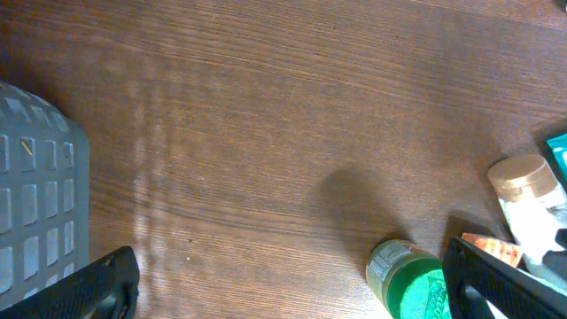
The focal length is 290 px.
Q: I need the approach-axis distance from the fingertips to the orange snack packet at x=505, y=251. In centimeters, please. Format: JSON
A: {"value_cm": 14.6}
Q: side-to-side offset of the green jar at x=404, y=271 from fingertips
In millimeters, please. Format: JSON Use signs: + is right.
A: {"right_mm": 100}
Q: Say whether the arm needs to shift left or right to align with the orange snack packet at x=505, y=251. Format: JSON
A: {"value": "right"}
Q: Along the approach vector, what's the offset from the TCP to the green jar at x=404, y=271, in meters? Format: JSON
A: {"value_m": 0.101}
